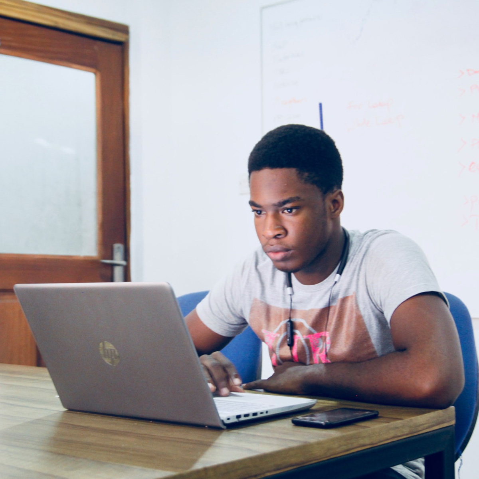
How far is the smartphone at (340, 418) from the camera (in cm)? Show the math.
Edges: (295, 425), (377, 410)
Actual size across the line of sight ≈ 10.9 cm
Size in pixels = sqrt((377 - 295)^2 + (425 - 410)^2) = 83 px
Focal length ≈ 630 px
Distance = focal length * actual size / size in pixels = 630 * 10.9 / 83 = 82.7 cm
